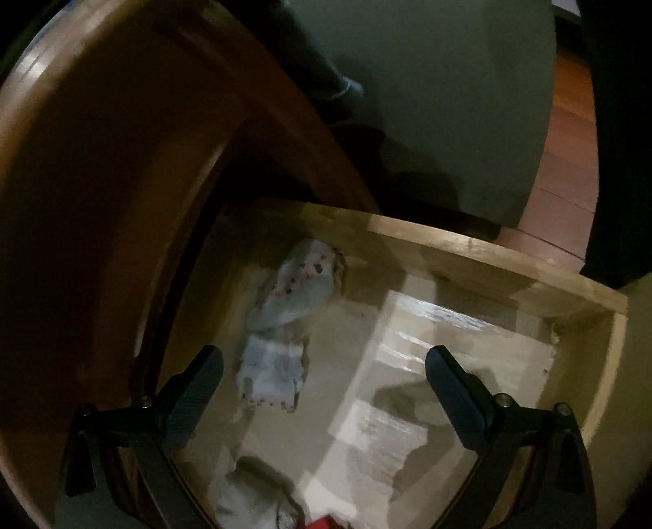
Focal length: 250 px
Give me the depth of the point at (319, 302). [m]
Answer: 0.205 m.
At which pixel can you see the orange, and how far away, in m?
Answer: I can't find the orange in this picture.
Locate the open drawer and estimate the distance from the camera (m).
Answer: (481, 254), 0.103 m
